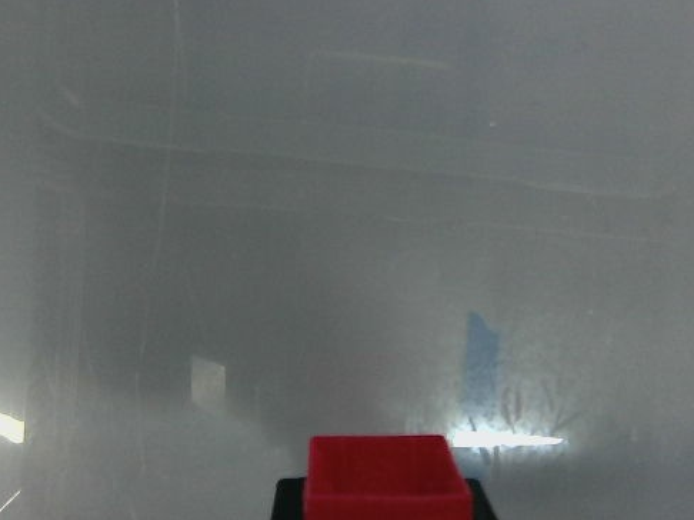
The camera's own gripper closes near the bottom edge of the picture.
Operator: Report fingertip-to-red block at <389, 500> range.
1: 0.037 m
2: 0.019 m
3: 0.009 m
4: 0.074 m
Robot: 1: 0.037 m
